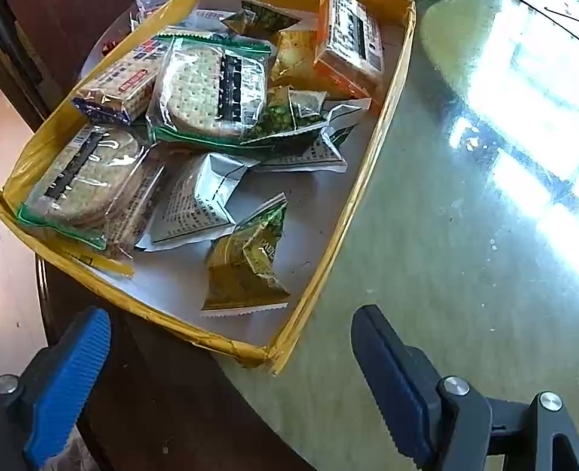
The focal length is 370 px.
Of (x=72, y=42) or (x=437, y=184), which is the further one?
(x=72, y=42)

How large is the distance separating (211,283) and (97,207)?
0.264 feet

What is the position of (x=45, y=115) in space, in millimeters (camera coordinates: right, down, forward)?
(-910, -455, 1113)

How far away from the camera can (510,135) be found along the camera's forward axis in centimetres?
28.2

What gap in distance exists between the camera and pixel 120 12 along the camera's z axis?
99.9 centimetres

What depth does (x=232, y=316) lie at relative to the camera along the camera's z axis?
0.629 ft

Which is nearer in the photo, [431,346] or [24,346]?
[431,346]

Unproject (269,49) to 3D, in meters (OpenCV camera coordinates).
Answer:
(-0.011, -0.143, 0.259)

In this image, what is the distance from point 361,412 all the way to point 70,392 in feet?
0.57

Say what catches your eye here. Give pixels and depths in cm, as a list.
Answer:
- orange pack (352, 36): 24.6 cm
- yellow tray (358, 190): 18.0 cm
- desk (501, 239): 24.6 cm

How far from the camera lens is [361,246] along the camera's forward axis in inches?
9.85

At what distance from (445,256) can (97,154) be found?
0.804 feet

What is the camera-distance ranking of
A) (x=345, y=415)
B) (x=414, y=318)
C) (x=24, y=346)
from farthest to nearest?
1. (x=24, y=346)
2. (x=414, y=318)
3. (x=345, y=415)

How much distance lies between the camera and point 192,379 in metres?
0.21

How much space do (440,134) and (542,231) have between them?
0.393ft

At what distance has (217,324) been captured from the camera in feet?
0.63

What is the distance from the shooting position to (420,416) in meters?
0.07

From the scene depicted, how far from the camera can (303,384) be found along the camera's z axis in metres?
0.21
